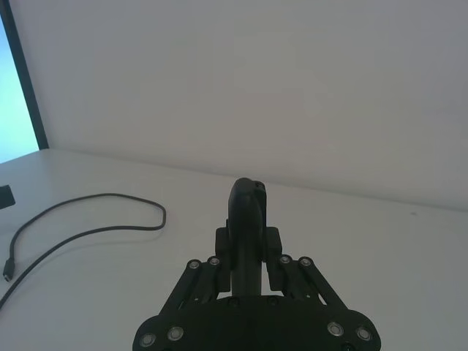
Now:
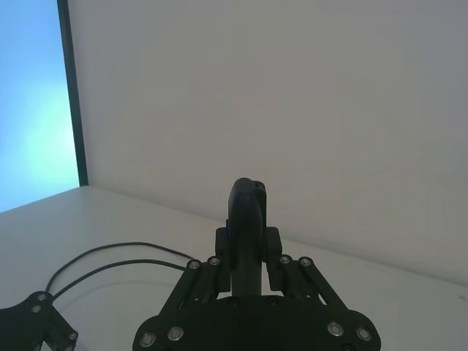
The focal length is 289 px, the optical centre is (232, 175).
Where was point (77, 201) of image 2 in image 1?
[37, 163]
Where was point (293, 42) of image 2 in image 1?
out of view
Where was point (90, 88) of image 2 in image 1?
[33, 39]
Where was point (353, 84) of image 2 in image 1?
[312, 12]
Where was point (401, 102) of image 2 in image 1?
[358, 28]
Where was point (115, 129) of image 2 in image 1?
[69, 84]
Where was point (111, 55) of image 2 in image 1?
out of view
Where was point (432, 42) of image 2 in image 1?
out of view
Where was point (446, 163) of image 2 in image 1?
[402, 89]
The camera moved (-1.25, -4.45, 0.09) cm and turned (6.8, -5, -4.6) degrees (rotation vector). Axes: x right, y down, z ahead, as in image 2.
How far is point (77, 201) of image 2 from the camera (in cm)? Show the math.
Match in image 1: (37, 163)
Lens distortion: small
Corrected for the turn = (37, 163) rotated by (-6.8, 5, 4.6) degrees = (72, 183)
Shift in y = 183 - 201 = -18 px
Pixels from centre = 183 - 175 = 8 px
Depth = (focal length * move down - pixels from centre * move ahead) / shift = (289 * (-4.45) - 8 * 0.09) / (-18) = (-1286.05 - 0.72) / (-18) = -1286.77 / (-18) = 71.5 cm
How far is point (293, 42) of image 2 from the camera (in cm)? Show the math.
Match in image 1: out of view, so can't triangulate
Estimated depth ~ 50.1 cm
